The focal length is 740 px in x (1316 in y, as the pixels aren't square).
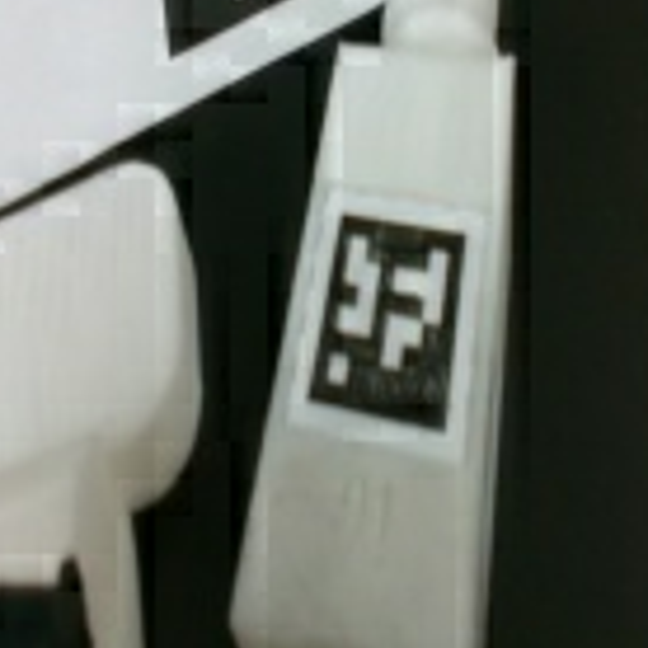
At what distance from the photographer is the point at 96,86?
0.179 metres

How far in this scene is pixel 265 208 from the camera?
157mm

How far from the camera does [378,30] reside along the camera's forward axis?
170 millimetres

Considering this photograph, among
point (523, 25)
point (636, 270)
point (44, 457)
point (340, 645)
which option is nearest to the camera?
point (340, 645)

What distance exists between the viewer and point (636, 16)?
0.157 meters

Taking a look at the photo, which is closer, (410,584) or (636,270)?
(410,584)

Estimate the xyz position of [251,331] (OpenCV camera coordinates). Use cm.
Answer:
(-1.4, 0.1, 14.7)

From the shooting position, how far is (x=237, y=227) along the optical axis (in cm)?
15.7

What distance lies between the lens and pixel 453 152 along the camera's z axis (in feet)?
0.378

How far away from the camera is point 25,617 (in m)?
0.078

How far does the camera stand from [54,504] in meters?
0.106

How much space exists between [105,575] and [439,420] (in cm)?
5.0

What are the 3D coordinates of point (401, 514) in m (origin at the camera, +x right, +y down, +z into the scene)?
(0.010, 0.014, 0.096)

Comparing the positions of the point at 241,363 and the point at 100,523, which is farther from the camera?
the point at 241,363

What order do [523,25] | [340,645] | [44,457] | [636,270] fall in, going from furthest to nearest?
[523,25] > [636,270] > [44,457] > [340,645]

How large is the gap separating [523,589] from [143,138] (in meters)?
0.101

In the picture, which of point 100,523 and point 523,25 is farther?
point 523,25

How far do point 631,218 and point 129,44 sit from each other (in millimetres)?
118

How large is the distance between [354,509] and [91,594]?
0.037 metres

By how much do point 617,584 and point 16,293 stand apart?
0.105 meters

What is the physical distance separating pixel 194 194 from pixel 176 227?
3.0cm

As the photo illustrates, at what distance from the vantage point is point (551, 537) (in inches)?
4.82

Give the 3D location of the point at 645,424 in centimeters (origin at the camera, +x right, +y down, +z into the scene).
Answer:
(5.5, 1.0, 12.6)
